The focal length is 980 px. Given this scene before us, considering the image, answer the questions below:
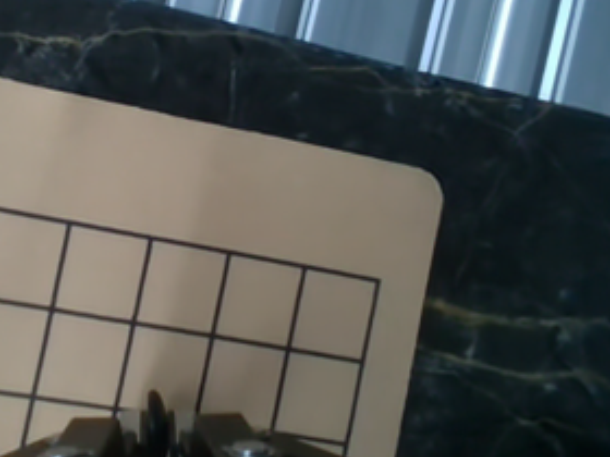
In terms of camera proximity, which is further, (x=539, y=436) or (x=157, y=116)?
(x=539, y=436)

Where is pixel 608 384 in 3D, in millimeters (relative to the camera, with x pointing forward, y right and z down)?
(317, 90, 46)

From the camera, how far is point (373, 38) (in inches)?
11.15

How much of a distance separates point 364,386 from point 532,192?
7.6cm

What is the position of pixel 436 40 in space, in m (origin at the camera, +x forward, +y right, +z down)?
(0.290, 0.038, -0.055)

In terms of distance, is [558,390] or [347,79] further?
[558,390]

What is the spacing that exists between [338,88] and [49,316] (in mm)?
103

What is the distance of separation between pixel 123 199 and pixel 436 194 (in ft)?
0.30

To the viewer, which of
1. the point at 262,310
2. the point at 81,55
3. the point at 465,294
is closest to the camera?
the point at 81,55

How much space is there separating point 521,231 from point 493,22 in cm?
6.2

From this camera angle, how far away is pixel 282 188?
276mm

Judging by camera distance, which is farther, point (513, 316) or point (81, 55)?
point (513, 316)

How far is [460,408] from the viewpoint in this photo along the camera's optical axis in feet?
0.99

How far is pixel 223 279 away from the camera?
0.27 metres

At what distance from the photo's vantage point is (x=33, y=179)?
0.25m

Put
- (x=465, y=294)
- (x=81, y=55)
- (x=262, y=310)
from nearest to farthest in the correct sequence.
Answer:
(x=81, y=55)
(x=262, y=310)
(x=465, y=294)

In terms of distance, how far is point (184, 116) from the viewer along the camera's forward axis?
0.27 m

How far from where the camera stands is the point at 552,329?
1.014 ft

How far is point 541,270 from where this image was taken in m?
0.31

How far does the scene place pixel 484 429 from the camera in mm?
305

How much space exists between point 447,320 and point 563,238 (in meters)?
0.04

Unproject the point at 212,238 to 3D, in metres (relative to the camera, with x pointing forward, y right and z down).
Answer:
(0.271, -0.025, 0.003)
